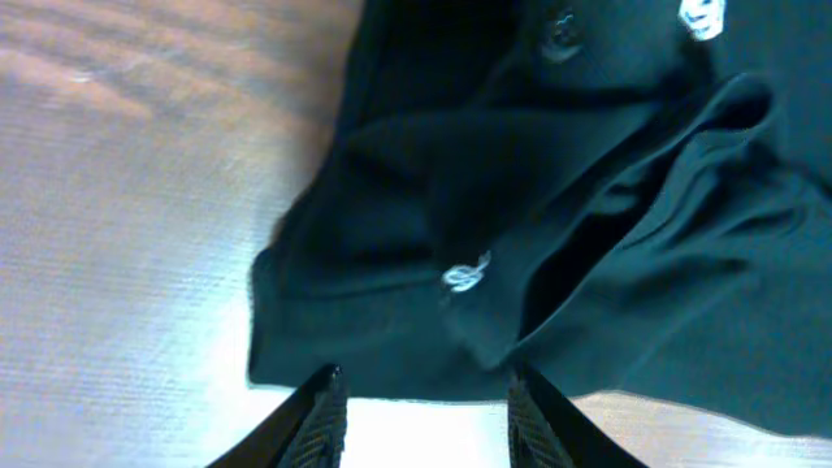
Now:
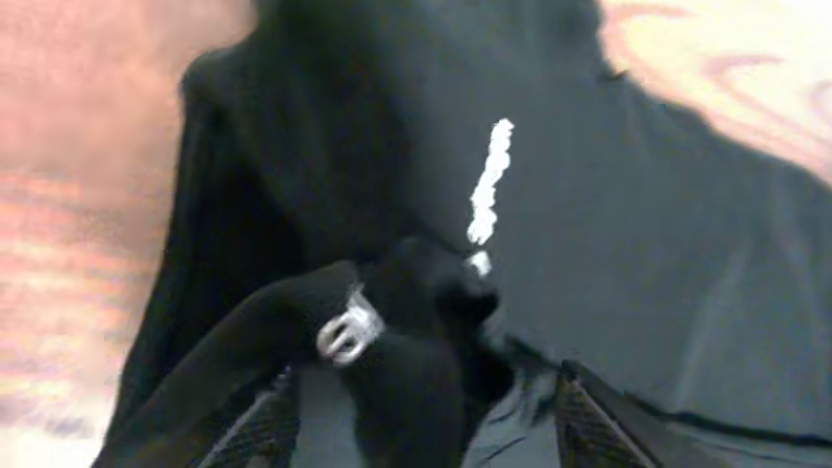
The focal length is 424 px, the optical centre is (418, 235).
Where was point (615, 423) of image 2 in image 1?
on the gripper
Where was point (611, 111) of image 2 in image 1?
out of view
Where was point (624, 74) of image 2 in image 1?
out of view
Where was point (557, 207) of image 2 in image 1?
out of view
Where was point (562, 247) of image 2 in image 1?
out of view
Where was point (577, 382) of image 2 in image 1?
on the gripper
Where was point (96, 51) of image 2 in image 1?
out of view
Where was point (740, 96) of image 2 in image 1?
out of view
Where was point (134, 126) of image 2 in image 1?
out of view
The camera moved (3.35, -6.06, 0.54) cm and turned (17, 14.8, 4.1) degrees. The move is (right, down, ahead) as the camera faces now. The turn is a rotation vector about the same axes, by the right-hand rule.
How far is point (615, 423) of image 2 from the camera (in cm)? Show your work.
Same point in image 1: it moves with the camera, so can't triangulate
Depth by eye ~ 6.6 cm
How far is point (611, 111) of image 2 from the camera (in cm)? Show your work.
Same point in image 1: out of view, so can't triangulate
Depth by eye ~ 26.4 cm
